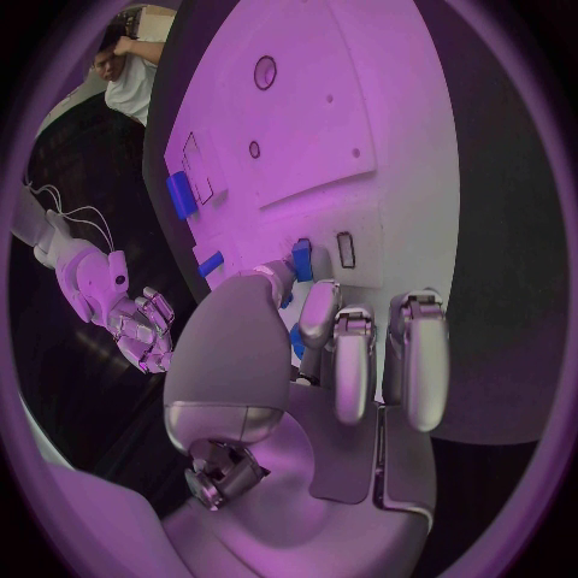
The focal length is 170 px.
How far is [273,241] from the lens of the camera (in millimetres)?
163

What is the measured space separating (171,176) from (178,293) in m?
1.095

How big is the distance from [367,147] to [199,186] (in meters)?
0.190

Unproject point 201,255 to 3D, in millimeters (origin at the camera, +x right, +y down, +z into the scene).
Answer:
(-177, -53, 288)

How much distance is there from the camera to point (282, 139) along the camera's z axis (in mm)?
102

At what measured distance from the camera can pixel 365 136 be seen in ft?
0.244

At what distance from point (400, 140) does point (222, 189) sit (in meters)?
0.172

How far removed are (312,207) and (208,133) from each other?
0.142m

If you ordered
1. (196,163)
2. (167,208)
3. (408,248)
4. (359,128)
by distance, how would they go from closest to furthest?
1. (359,128)
2. (408,248)
3. (196,163)
4. (167,208)

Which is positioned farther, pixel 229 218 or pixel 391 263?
pixel 229 218

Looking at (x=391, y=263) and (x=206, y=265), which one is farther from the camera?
(x=206, y=265)

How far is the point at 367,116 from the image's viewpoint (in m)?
0.071

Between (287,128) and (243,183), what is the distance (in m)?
0.073

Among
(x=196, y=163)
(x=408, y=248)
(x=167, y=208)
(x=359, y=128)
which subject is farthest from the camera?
(x=167, y=208)

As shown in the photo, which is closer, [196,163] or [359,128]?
[359,128]

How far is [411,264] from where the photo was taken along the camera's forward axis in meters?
0.100

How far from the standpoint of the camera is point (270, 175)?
0.123m

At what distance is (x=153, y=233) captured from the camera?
81.7 centimetres

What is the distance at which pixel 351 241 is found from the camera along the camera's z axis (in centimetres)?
11.3

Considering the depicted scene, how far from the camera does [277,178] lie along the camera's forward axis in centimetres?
12.1

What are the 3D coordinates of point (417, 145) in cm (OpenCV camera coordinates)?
(7.3, -6.8, 6.4)

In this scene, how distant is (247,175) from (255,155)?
0.064 ft

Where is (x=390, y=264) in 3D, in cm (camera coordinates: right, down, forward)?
(7.4, -1.5, 11.0)
